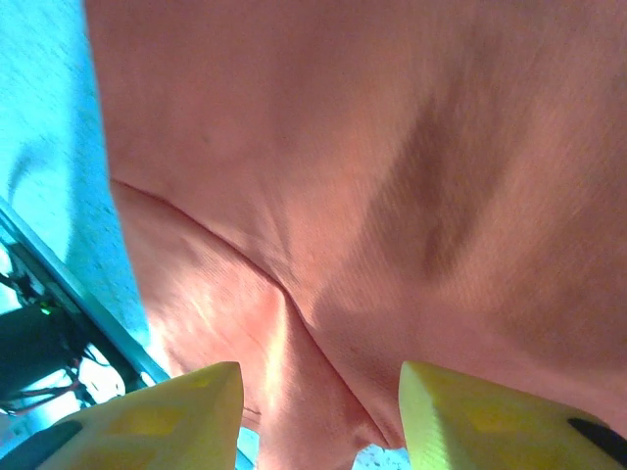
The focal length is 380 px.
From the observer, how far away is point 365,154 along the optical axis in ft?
0.36

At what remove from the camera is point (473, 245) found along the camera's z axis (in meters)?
0.10

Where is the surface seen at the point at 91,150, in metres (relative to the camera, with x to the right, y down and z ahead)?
(-0.125, -0.050, 0.212)

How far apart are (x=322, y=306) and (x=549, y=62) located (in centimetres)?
9.3

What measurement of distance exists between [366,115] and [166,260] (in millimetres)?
116

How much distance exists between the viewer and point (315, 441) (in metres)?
0.14

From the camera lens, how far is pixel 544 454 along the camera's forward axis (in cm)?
5.8

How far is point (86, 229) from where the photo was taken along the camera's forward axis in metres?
0.25

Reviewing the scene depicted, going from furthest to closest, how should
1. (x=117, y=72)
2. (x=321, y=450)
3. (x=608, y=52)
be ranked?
1. (x=117, y=72)
2. (x=321, y=450)
3. (x=608, y=52)

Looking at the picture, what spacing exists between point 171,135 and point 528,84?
0.441 feet

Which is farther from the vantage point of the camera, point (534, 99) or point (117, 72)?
point (117, 72)

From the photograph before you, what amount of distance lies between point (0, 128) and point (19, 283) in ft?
0.45

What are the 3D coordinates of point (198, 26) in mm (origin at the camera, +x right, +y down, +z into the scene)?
(-41, -75, 135)

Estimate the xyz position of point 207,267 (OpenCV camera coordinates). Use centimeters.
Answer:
(-4.5, 1.2, 16.0)

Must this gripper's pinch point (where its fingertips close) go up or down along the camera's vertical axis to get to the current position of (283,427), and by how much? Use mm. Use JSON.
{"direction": "down", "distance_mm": 40}

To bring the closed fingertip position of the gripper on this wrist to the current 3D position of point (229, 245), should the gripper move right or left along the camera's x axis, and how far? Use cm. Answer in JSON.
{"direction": "left", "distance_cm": 3.5}

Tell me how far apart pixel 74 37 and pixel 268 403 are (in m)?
0.20

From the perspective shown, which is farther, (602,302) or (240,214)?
(240,214)

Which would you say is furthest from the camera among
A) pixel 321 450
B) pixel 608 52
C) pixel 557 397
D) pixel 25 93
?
pixel 25 93

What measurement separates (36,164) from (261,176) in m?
0.22

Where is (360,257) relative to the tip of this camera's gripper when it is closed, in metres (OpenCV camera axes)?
(0.013, -0.029, 0.029)

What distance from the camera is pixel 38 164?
0.27m

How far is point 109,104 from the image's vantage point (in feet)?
0.60

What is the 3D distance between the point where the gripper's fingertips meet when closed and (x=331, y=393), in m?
0.05

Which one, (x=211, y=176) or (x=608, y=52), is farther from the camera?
(x=211, y=176)

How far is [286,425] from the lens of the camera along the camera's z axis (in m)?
0.15

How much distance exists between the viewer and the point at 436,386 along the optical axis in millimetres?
75
